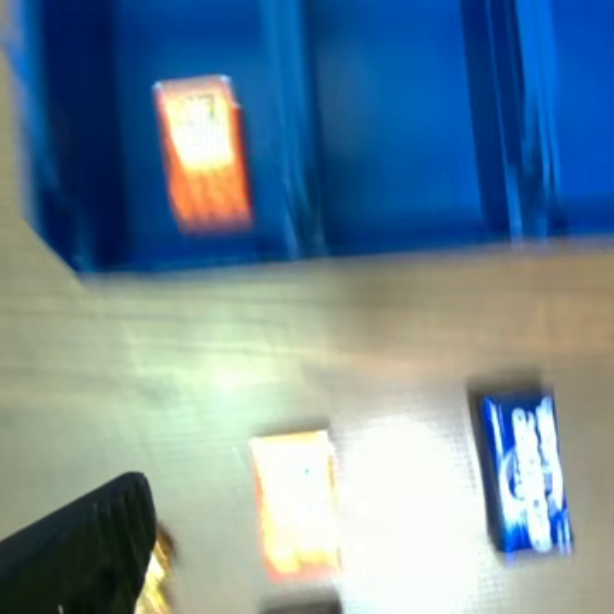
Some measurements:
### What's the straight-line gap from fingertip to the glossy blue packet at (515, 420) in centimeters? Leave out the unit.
18.2

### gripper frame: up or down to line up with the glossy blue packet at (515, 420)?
down

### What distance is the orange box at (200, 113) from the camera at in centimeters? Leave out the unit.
23.5

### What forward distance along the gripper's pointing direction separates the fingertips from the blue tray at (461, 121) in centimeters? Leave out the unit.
23.0

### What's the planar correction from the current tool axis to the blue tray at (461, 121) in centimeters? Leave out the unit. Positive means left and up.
-2.5, +3.3

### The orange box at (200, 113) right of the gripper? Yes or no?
No

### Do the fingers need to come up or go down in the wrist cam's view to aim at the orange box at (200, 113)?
up

